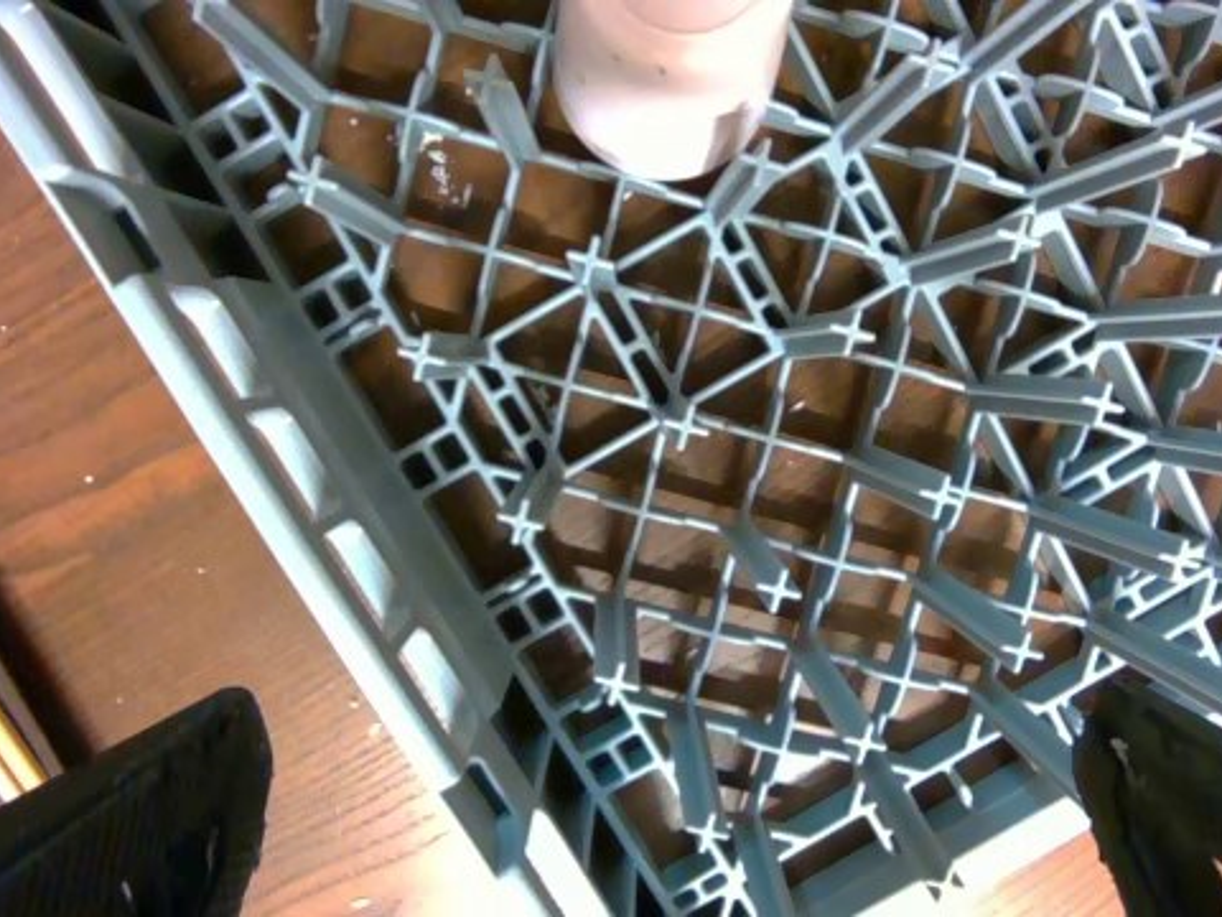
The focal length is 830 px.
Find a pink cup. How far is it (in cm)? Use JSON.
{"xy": [665, 75], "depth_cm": 20.8}
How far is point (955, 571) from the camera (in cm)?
32.8
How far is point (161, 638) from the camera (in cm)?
32.0
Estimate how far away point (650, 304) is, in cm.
30.4
